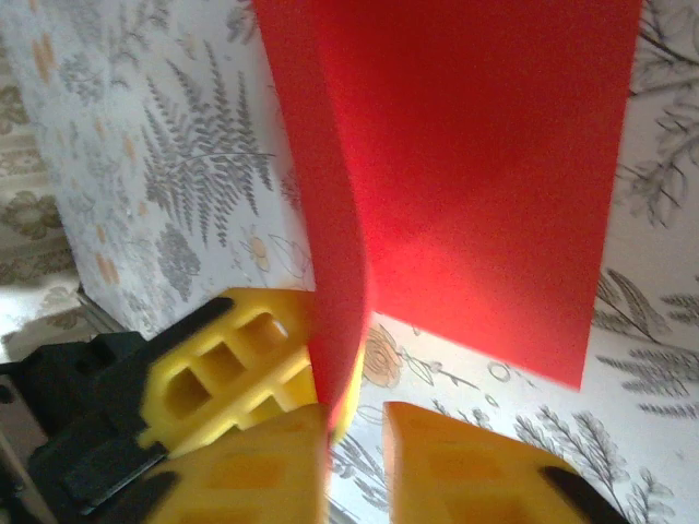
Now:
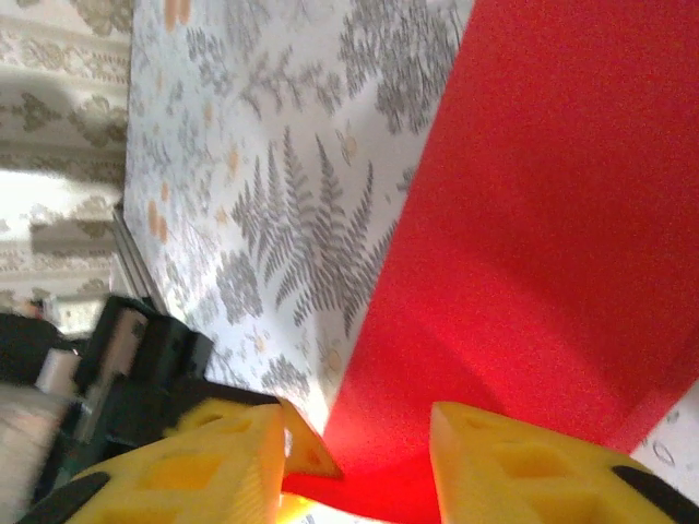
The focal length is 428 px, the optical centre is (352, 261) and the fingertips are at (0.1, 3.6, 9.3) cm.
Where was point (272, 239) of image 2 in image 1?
[179, 186]
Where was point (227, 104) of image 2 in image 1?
[106, 101]
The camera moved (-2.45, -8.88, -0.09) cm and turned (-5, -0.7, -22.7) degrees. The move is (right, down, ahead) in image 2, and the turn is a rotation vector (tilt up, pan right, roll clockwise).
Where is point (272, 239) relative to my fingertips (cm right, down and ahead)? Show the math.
Match in image 1: (179, 186)
Lens distortion: small
With the camera's turn undone = (179, 186) rotated by (5, 0.7, 22.7) degrees = (231, 86)
Shift in y = 86 - 239 = -153 px
Pixels from centre = 86 - 261 = -175 px
Depth = (focal length * move down - pixels from centre * move ahead) / shift = (428 * (-8.88) - (-175) * (-0.09)) / (-153) = (-3800.64 - 15.75) / (-153) = -3816.39 / (-153) = 24.9 cm
Right of the camera = (x - centre x) * depth / focal length = (272 - 352) * 24.9 / 428 = -4.7 cm
Down from the camera = (y - centre y) * depth / focal length = (239 - 261) * 24.9 / 428 = -1.3 cm
From the fingertips = (right, down, depth) - fingertips = (-4.7, -1.3, 24.9) - (0.1, 3.6, 9.3) = (-4.8, -4.9, 15.6) cm
If I closed now, would that point be between the fingertips? no
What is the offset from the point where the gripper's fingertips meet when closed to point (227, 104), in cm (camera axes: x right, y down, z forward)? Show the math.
Match in image 1: (106, 101)
Lens distortion: small
With the camera's turn undone = (106, 101) rotated by (5, 0.7, 22.7) degrees = (193, -28)
Shift in y = -28 - 104 = -132 px
Pixels from centre = -28 - 261 = -289 px
Depth = (focal length * move down - pixels from centre * move ahead) / shift = (428 * (-8.88) - (-289) * (-0.09)) / (-132) = (-3800.64 - 26.01) / (-132) = -3826.65 / (-132) = 29.0 cm
Right of the camera: about -8.5 cm
Down from the camera: about -10.8 cm
From the fingertips = (right, down, depth) - fingertips = (-8.5, -10.8, 29.0) - (0.1, 3.6, 9.3) = (-8.6, -14.4, 19.7) cm
If I closed now, would that point be between the fingertips? no
